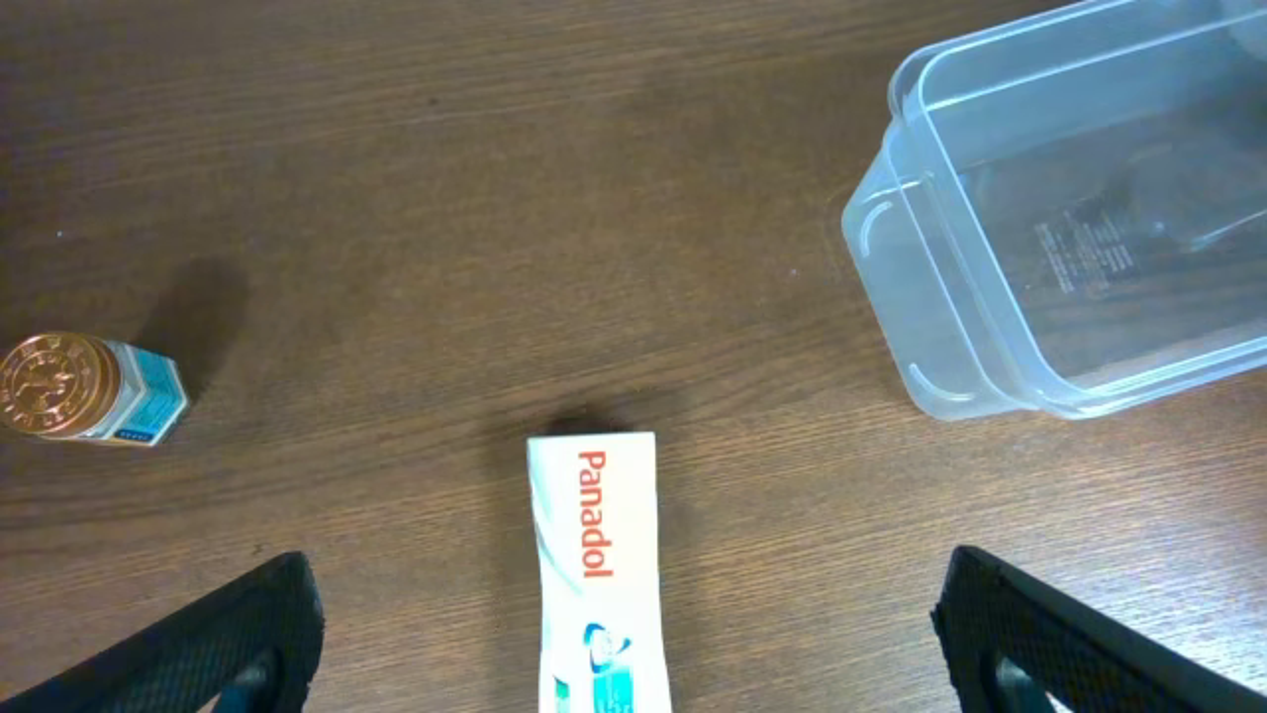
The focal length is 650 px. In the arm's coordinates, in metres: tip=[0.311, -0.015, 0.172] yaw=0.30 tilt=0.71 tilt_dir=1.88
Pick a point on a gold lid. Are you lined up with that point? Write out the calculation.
Gold lid: pixel (60, 369)
Going straight down, the gripper lands at: (633, 550)
Error right in the picture ≈ -0.209 m
Error up in the picture ≈ 0.061 m
Picture right, in the arm's axes = (cos(yaw), sin(yaw)) = (cos(0.30), sin(0.30)) = (0.955, 0.296)
Picture up, in the arm's axes = (-sin(yaw), cos(yaw)) = (-0.296, 0.955)
Move = error right × picture right + error up × picture up = -0.209 × (0.955, 0.296) + 0.061 × (-0.296, 0.955) = (-0.218, -0.004) m
Goal = tip + move = (0.311, -0.015) + (-0.218, -0.004) = (0.093, -0.019) m
Length of the move = √((-0.218)² + (-0.004)²) = 0.218 m
Lined up (within 0.02 m)? 0.218 ≥ 0.02, so no
